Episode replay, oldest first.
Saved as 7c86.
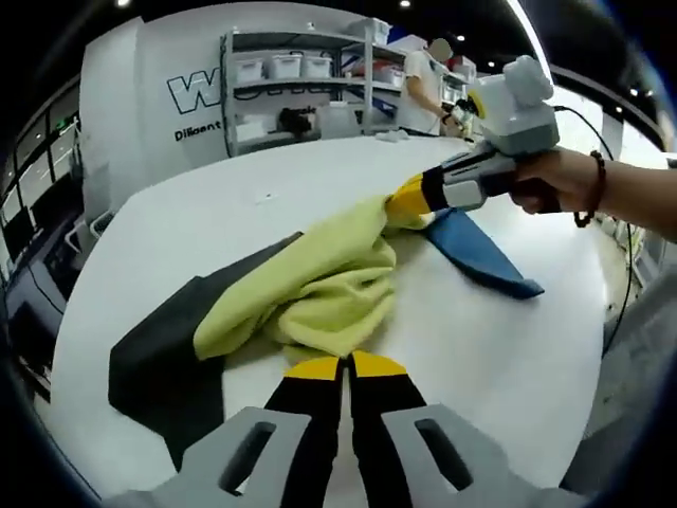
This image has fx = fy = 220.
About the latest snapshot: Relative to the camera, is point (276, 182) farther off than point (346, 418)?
Yes
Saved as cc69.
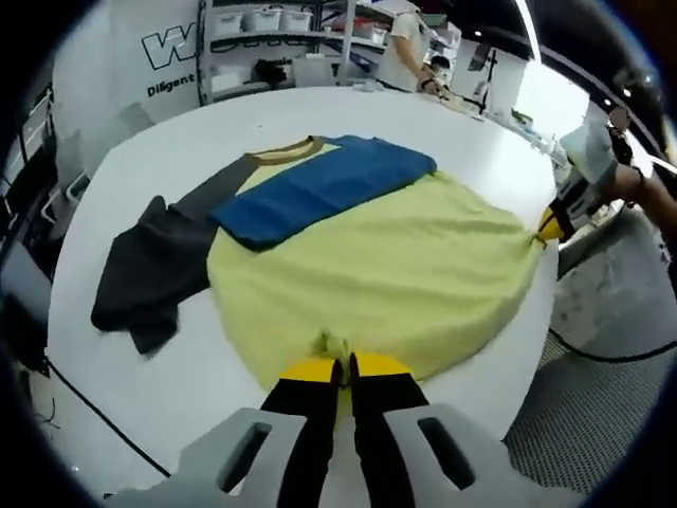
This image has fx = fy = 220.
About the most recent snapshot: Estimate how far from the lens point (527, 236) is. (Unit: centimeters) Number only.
23.8
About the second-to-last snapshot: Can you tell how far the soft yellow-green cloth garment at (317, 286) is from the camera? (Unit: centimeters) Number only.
15.7
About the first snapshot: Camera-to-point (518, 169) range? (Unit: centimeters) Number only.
12.7
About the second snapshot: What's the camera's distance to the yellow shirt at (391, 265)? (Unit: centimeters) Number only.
18.7
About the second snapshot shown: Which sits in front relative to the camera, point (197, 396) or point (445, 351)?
point (197, 396)
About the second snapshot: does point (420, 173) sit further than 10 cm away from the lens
Yes
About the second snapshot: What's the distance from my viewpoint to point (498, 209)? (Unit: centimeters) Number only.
27.9
